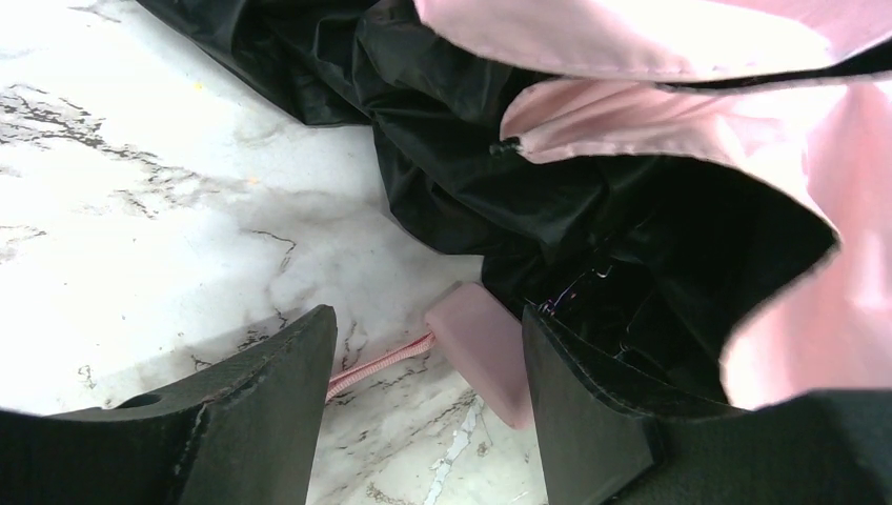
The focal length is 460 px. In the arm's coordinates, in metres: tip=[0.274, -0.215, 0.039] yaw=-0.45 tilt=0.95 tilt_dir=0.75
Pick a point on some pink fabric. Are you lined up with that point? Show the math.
Pink fabric: pixel (804, 134)
Spot straight below the gripper: (398, 306)
Gap right in the picture ≈ 0.033 m
Gap up in the picture ≈ 0.042 m
Picture right, in the arm's axes = (cos(yaw), sin(yaw)) = (cos(-0.45), sin(-0.45)) = (0.900, -0.435)
Picture up, in the arm's axes = (-sin(yaw), cos(yaw)) = (0.435, 0.900)
Move = gap right · picture right + gap up · picture up = 0.033 · (0.900, -0.435) + 0.042 · (0.435, 0.900) = (0.048, 0.023) m
Target = tip + move = (0.274, -0.215) + (0.048, 0.023) = (0.322, -0.192) m
Length of the move = √(0.048² + 0.023²) = 0.053 m
Lined up (within 0.02 m)? 0.053 ≥ 0.02, so no
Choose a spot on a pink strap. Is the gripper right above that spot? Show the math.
Pink strap: pixel (417, 347)
Spot straight below the gripper: (398, 306)
Gap right in the picture ≈ 0.007 m
Gap up in the picture ≈ -0.017 m
Picture right, in the arm's axes = (cos(yaw), sin(yaw)) = (cos(-0.45), sin(-0.45)) = (0.900, -0.435)
Picture up, in the arm's axes = (-sin(yaw), cos(yaw)) = (0.435, 0.900)
Move = gap right · picture right + gap up · picture up = 0.007 · (0.900, -0.435) + (-0.017) · (0.435, 0.900) = (-0.001, -0.018) m
Target = tip + move = (0.274, -0.215) + (-0.001, -0.018) = (0.273, -0.233) m
Length of the move = √((-0.001)² + (-0.018)²) = 0.018 m
Lined up (within 0.02 m)? 0.018 < 0.02, so yes
